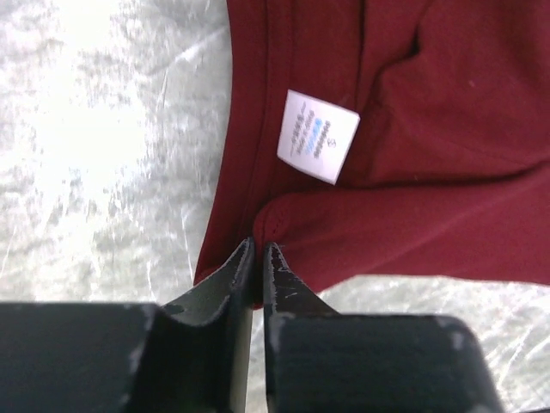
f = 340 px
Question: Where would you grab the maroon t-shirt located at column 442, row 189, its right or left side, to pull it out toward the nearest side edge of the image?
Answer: right

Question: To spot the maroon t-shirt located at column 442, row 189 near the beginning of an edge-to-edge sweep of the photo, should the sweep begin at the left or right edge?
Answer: right

